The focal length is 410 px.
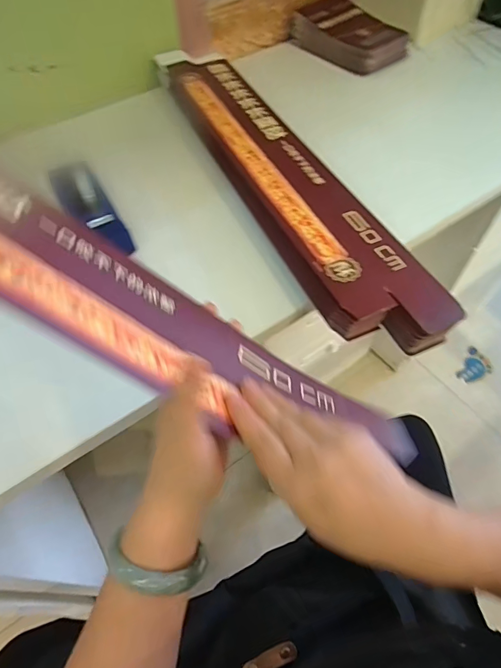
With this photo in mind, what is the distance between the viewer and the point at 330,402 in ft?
1.286

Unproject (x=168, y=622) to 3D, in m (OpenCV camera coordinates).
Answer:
(-0.060, 0.212, 0.301)

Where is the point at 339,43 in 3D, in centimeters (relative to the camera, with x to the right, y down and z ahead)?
(17.8, -57.7, 81.8)

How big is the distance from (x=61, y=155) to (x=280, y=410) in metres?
0.553

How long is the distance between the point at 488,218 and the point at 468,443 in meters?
0.732

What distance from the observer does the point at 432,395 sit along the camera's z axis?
1283mm

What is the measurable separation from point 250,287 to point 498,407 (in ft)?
3.940

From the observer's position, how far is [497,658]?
0.237m

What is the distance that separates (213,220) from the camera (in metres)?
0.617

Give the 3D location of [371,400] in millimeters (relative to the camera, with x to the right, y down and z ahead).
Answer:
(400, 220, 1357)

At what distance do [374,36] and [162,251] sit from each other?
67.2 cm

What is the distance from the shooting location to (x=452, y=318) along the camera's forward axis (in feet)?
1.461

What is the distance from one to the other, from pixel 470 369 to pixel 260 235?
106.5 cm

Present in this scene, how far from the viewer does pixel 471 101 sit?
90.4 cm

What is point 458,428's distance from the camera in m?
1.242

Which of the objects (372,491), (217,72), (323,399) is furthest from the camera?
(217,72)

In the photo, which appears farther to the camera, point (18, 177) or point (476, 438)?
point (476, 438)

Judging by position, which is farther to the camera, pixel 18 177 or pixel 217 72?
pixel 217 72

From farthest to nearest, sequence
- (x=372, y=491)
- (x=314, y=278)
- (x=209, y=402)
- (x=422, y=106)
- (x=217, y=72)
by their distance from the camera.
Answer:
(x=422, y=106) > (x=217, y=72) > (x=314, y=278) > (x=209, y=402) > (x=372, y=491)

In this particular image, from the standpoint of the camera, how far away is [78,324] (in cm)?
26.0

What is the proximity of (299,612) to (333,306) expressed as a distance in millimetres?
363

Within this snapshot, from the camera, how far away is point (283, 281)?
544 millimetres

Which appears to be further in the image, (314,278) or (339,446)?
(314,278)
